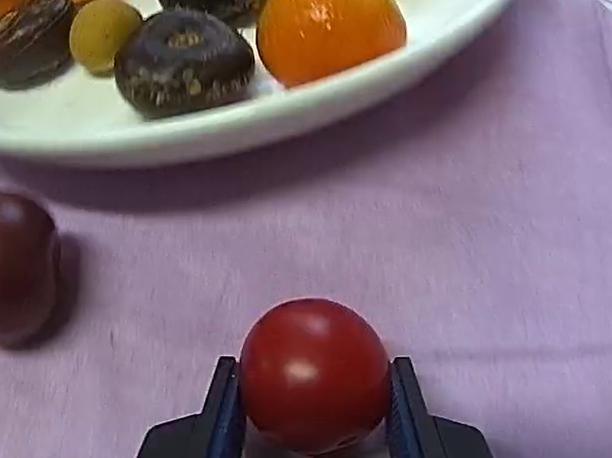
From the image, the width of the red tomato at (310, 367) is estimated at 0.028 meters.
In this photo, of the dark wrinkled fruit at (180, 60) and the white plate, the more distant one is the white plate.
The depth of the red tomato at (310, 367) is 0.104 meters.
